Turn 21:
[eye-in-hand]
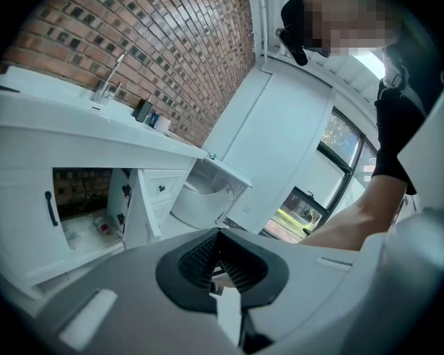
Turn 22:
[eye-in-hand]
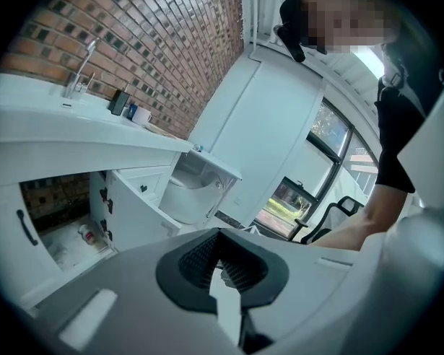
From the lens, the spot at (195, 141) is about 1.5 m away.
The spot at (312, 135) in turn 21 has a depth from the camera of 1.2 m.
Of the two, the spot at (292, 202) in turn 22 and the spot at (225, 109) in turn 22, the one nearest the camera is the spot at (225, 109) in turn 22.
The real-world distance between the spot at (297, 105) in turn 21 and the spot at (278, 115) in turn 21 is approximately 0.4 m.
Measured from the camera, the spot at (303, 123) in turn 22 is 1.2 m away.
